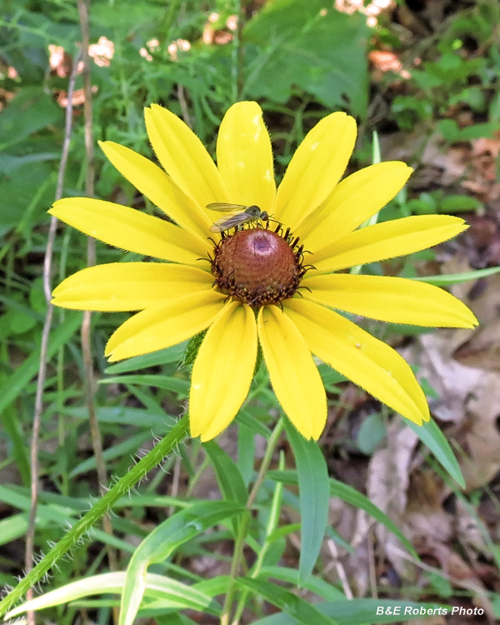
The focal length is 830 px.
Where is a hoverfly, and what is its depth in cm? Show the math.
Location: (237, 217)
Endpoints: (207, 207), (267, 213)
Size in the image = √((267 - 207)² + (213 - 207)²) = 60 px
True size ≈ 1.1 cm
Depth = focal length · true size / size in the image = 830 · 1.1 / 60 = 15.2 cm
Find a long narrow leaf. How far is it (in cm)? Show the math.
Location: (310, 498)
Endpoints: (287, 420), (312, 572)
Size in the image = √((312 - 287)² + (572 - 420)²) = 154 px
True size ≈ 2.5 cm
Depth = focal length · true size / size in the image = 830 · 2.5 / 154 = 13.5 cm
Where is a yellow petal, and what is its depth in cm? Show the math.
Location: (389, 300)
Endpoints: (301, 283), (474, 317)
Size in the image = √((474 - 301)² + (317 - 283)²) = 176 px
True size ≈ 2.9 cm
Depth = focal length · true size / size in the image = 830 · 2.9 / 176 = 13.7 cm
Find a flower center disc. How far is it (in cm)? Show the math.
Location: (257, 267)
Endpoints: (212, 261), (304, 272)
Size in the image = √((304 - 212)² + (272 - 261)²) = 93 px
True size ≈ 1.6 cm
Depth = focal length · true size / size in the image = 830 · 1.6 / 93 = 14.3 cm
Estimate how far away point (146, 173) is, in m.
0.140
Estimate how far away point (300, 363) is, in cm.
12.9
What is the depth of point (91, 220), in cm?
13.1
